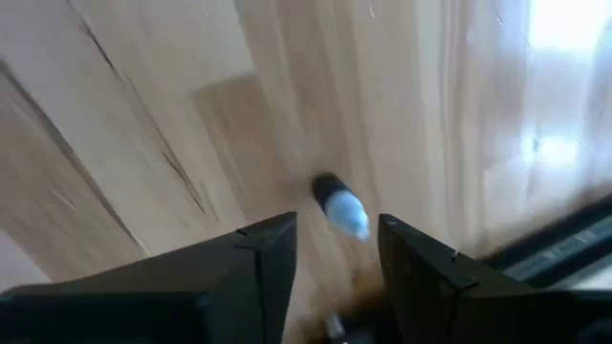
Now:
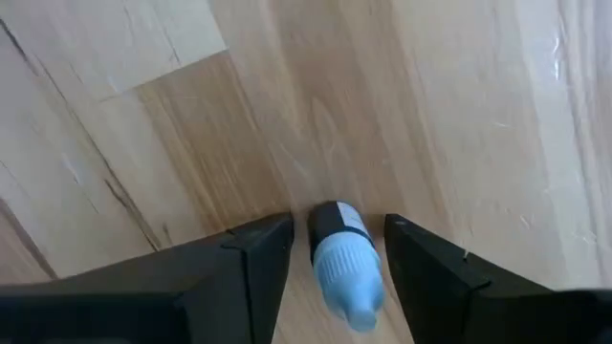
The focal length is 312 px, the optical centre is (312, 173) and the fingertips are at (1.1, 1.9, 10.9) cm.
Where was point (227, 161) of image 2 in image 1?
[250, 144]
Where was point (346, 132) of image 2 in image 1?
[324, 127]
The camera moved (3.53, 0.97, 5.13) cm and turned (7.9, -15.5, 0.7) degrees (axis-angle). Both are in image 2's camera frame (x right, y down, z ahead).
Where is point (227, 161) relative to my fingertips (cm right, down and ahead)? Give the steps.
In image 1: (250, 144)
Lens distortion: small
Without the rotation = (250, 144) rotated by (-7.9, 15.5, -0.7) degrees = (335, 188)
Parallax in x = 335 - 227 = 108 px
Pixels from centre = 335 - 312 = 23 px
Depth = (focal length * move right - pixels from centre * move ahead) / parallax = (312 * 3.53 - 23 * 5.13) / 108 = (1101.36 - 117.99) / 108 = 983.37 / 108 = 9.1 cm
Right of the camera = (x - centre x) * depth / focal length = (227 - 312) * 9.1 / 312 = -2.5 cm
Down from the camera = (y - centre y) * depth / focal length = (161 - 173) * 9.1 / 312 = -0.3 cm
From the fingertips = (right, down, depth) - fingertips = (-2.5, -0.3, 9.1) - (1.1, 1.9, 10.9) = (-3.6, -2.2, -1.8) cm
Would the fingertips close on that exact spot? no
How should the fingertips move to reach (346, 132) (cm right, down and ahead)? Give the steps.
In image 1: (324, 127)
Lens distortion: small
Without the rotation = (324, 127) rotated by (-7.9, 15.5, -0.7) degrees = (411, 169)
Parallax in x = 411 - 346 = 65 px
Pixels from centre = 411 - 312 = 99 px
Depth = (focal length * move right - pixels from centre * move ahead) / parallax = (312 * 3.53 - 99 * 5.13) / 65 = (1101.36 - 507.87) / 65 = 593.49 / 65 = 9.1 cm
Right of the camera = (x - centre x) * depth / focal length = (346 - 312) * 9.1 / 312 = 1.0 cm
Down from the camera = (y - centre y) * depth / focal length = (132 - 173) * 9.1 / 312 = -1.2 cm
From the fingertips = (right, down, depth) - fingertips = (1.0, -1.2, 9.1) - (1.1, 1.9, 10.9) = (-0.1, -3.1, -1.8) cm
Would the fingertips close on that exact spot? no
